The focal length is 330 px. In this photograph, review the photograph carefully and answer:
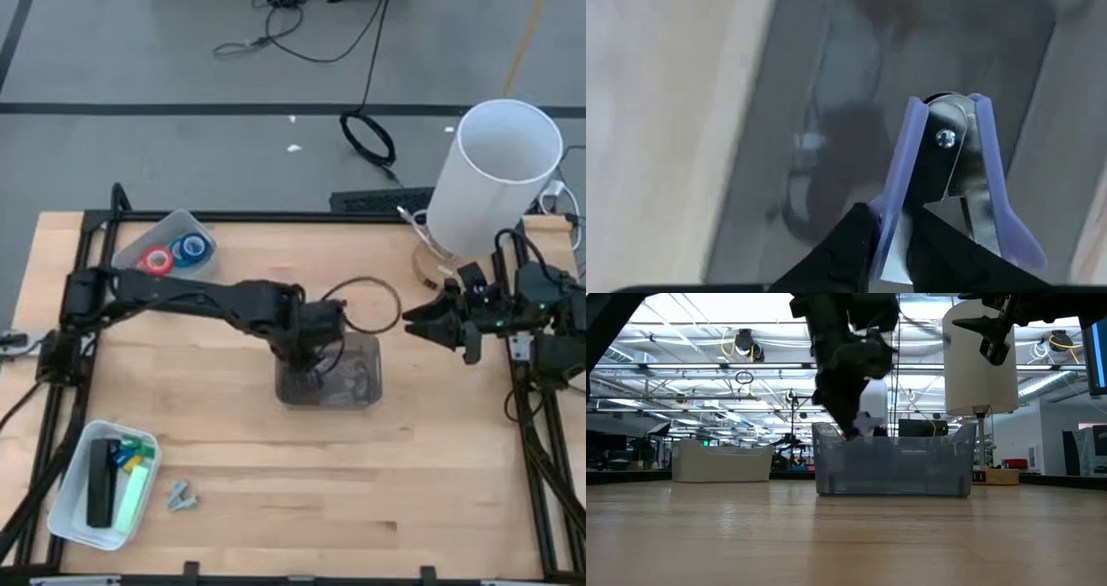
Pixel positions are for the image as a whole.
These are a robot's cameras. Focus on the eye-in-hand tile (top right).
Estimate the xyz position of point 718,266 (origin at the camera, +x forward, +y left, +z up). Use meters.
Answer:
(0.186, 0.074, -0.069)

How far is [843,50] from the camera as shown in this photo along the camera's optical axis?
0.183m

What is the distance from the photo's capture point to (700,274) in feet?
0.612

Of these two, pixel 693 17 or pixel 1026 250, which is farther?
pixel 693 17

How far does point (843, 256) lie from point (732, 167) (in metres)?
0.133

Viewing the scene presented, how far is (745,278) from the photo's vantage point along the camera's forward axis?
0.187m

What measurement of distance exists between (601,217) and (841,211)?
5.33 inches

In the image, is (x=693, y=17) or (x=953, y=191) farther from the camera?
(x=693, y=17)

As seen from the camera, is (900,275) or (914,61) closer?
(900,275)

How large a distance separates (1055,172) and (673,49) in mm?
229

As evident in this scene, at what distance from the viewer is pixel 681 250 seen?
0.610 feet

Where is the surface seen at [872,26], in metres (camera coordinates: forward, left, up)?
(0.183, -0.014, 0.066)

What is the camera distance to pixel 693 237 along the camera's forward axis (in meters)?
0.186

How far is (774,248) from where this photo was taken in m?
0.186

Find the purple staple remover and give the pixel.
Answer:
[953, 174]

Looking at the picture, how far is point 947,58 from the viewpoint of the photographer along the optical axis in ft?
0.604

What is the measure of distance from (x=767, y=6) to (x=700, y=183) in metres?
0.105

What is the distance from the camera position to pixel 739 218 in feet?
0.609
